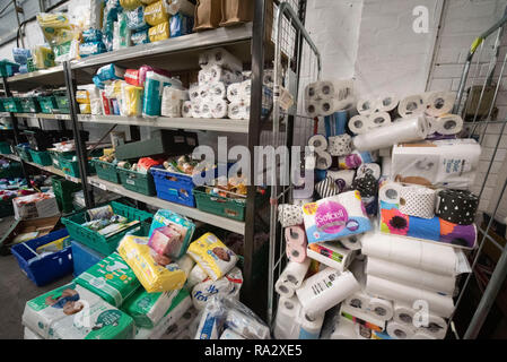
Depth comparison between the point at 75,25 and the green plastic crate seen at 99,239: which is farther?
point at 75,25
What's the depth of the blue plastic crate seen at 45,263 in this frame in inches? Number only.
49.7
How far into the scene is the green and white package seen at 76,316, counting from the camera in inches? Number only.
29.9
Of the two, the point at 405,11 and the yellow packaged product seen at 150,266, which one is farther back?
point at 405,11
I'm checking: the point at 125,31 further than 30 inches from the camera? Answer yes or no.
Yes
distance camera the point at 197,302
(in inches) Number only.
36.5
